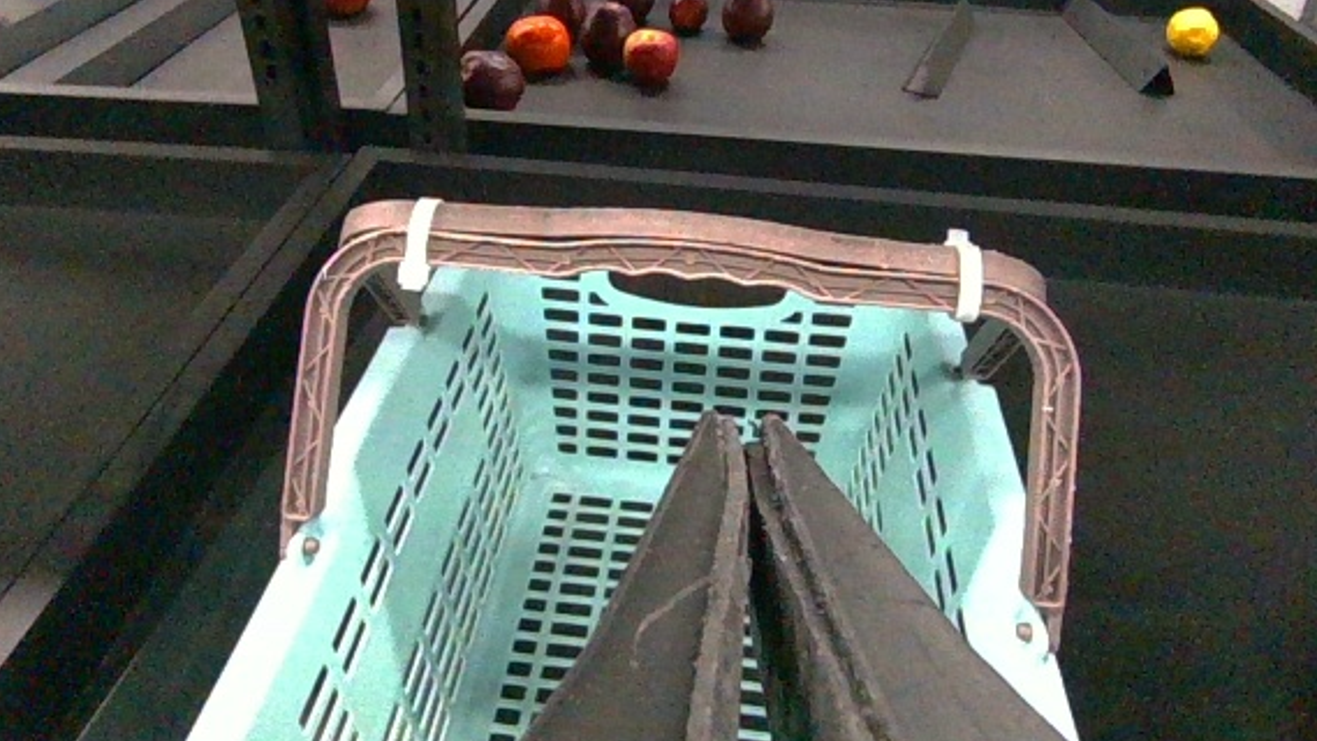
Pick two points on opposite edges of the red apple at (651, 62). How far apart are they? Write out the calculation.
Physical span ≈ 7.8 cm
Endpoints: (651, 28), (651, 86)
Span in pixels = 86 - 28 = 58 px
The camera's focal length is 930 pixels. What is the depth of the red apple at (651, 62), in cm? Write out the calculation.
Depth = focal length · physical span / span in pixels = 930 · 7.8 / 58 = 125.1 cm
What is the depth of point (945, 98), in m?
1.252
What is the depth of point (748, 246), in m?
0.337
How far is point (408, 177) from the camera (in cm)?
88.5
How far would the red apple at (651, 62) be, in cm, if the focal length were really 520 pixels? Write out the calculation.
Depth = focal length · physical span / span in pixels = 520 · 7.8 / 58 = 69.9 cm
